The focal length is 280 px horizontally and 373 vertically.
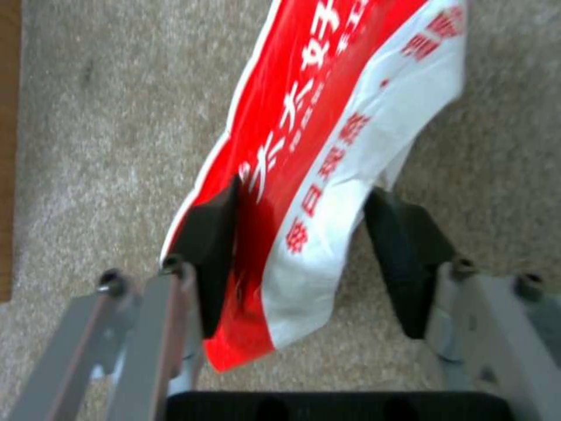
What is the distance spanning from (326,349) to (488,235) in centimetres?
7.4

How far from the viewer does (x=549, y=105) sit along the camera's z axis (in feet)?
0.352

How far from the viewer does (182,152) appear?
0.163 m

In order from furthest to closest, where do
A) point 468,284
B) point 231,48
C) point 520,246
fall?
point 231,48 → point 520,246 → point 468,284

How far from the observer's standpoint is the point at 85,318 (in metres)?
0.068

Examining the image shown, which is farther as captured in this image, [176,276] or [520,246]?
[520,246]

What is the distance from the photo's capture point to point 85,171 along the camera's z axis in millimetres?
198

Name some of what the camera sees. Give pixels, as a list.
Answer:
- red-and-white wrapper (327, 158)

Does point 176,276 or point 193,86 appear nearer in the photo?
point 176,276

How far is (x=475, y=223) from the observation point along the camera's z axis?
0.111 m

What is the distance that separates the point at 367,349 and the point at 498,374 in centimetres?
6.5

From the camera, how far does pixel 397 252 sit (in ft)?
0.306

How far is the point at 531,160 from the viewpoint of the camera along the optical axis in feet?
0.349

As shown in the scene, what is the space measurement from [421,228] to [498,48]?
7.3 centimetres

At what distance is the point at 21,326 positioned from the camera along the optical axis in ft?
0.658

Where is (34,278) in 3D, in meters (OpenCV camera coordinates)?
(-0.177, 0.037, 0.202)

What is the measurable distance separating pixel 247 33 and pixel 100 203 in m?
0.126

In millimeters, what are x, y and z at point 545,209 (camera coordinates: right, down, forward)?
(96, 0, 103)
